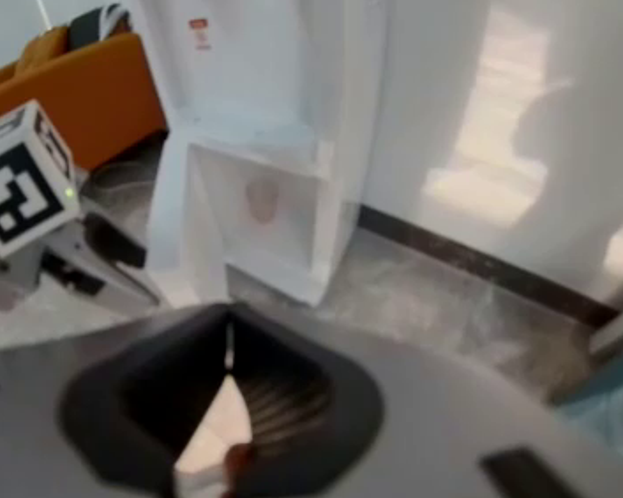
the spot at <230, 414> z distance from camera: 50.4 centimetres
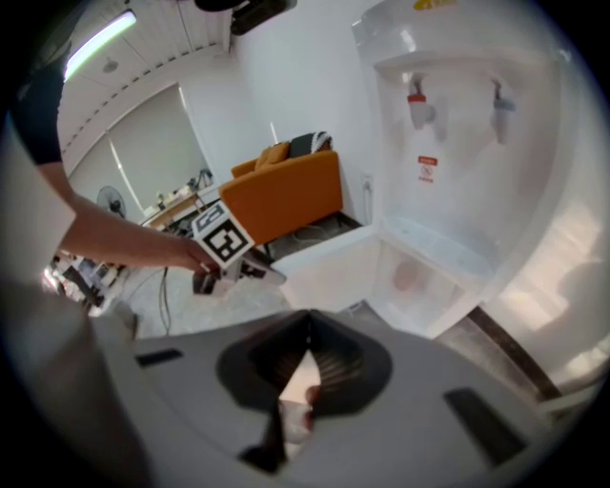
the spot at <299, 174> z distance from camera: 73.2 centimetres
